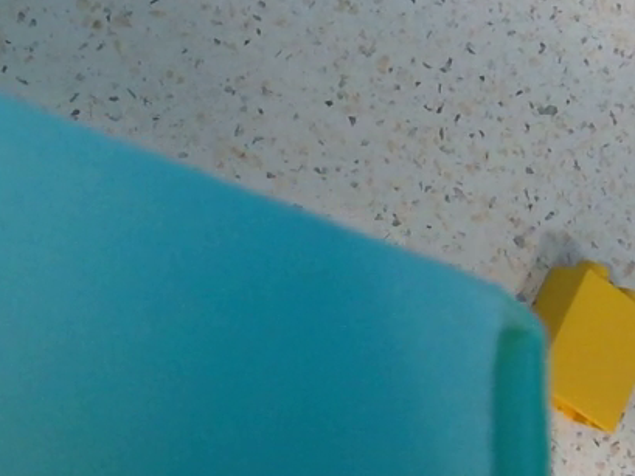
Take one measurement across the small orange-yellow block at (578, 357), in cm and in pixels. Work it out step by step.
Physical span ≈ 4.0 cm
Endpoints: (557, 409), (610, 285)
Span in the image = √((610 - 557)² + (409 - 285)²) = 135 px
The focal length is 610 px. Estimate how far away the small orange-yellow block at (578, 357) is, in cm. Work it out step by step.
Depth = focal length × physical span / span in the image = 610 × 4.0 / 135 = 18.1 cm
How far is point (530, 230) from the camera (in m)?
0.19
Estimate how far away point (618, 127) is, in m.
0.20
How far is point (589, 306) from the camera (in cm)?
17.6
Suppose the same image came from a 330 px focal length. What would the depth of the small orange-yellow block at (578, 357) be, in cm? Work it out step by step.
Depth = focal length × physical span / span in the image = 330 × 4.0 / 135 = 9.8 cm
